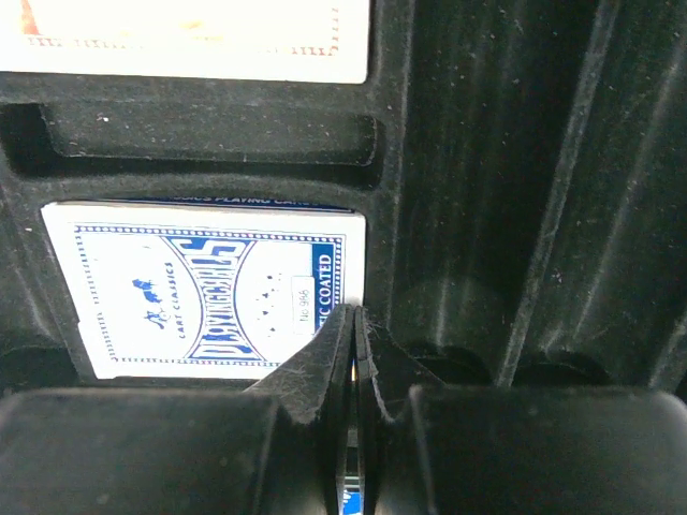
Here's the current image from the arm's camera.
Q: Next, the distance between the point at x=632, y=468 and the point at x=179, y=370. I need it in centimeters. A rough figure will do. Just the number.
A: 16
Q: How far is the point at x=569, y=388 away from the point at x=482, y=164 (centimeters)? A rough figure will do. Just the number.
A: 11
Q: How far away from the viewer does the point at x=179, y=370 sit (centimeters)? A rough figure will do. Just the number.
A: 16
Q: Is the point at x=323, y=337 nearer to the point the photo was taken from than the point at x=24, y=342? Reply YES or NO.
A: YES
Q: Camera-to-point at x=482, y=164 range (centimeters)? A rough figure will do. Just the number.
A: 13
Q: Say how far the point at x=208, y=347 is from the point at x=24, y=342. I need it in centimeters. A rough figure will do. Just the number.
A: 7
